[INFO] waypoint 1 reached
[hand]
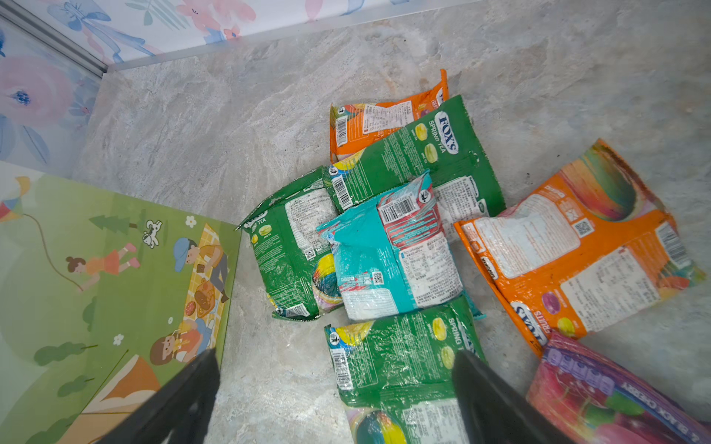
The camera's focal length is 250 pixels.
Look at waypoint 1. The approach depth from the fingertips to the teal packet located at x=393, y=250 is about 13.4 centimeters.
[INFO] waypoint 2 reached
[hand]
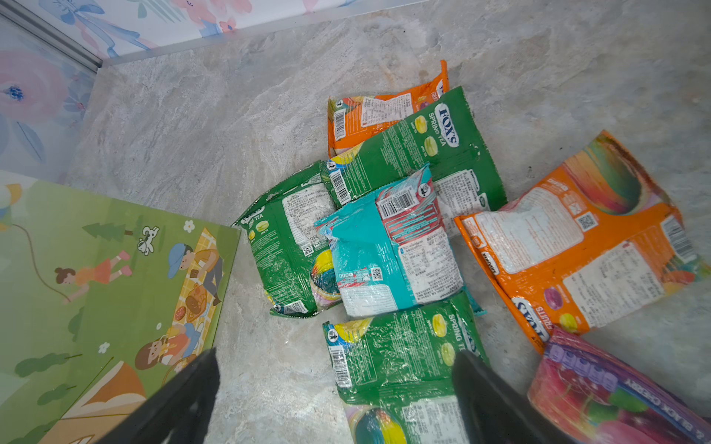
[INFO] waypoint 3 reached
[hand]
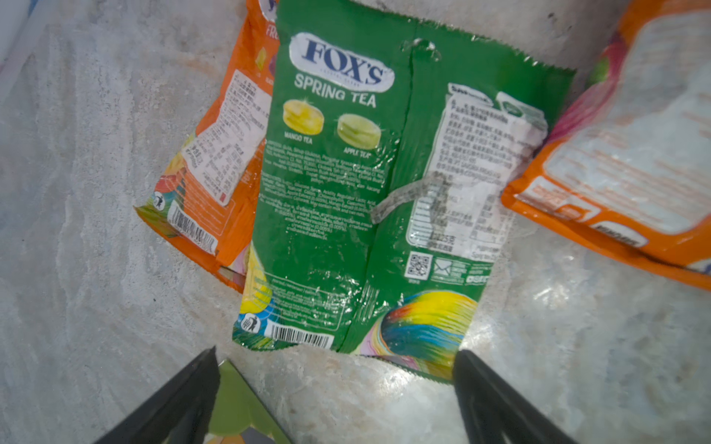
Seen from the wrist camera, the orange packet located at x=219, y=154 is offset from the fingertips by 6.1 centimeters to the left.
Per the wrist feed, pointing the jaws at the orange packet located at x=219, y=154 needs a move up.
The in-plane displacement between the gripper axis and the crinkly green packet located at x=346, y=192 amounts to 0.6 centimeters to the right and 5.0 centimeters up.
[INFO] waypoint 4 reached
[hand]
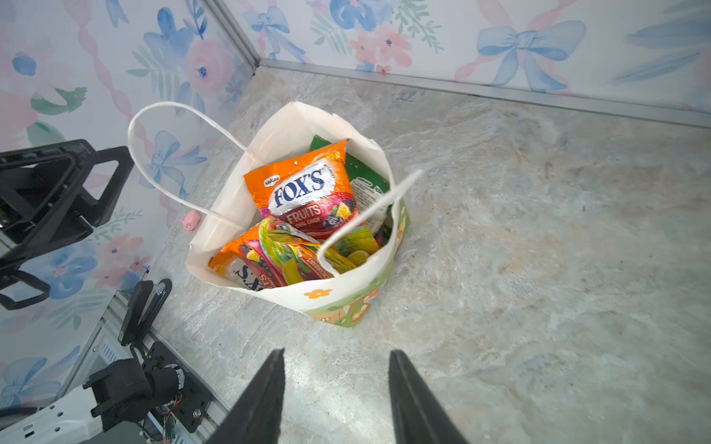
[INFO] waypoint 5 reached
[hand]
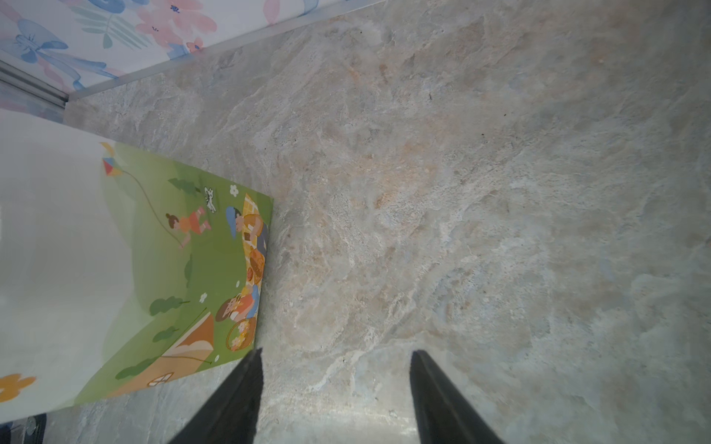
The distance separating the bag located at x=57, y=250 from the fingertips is 16.0 centimeters.
